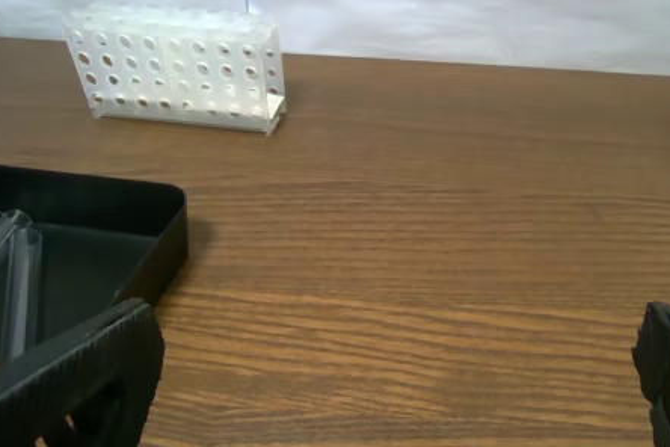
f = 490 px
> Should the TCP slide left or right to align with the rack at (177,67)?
Left!
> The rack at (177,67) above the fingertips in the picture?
Yes
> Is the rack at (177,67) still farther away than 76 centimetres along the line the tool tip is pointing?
No
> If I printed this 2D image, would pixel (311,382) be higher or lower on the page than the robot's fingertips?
Lower
